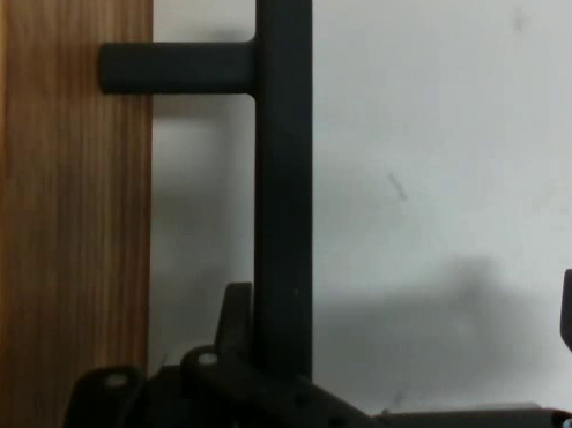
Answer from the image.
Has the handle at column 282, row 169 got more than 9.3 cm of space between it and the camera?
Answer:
Yep
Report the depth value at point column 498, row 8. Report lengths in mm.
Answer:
241 mm
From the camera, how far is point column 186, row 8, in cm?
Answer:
25 cm
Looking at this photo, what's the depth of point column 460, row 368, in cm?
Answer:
23 cm
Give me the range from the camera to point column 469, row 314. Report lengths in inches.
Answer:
9 in
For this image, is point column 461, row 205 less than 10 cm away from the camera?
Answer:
Nope
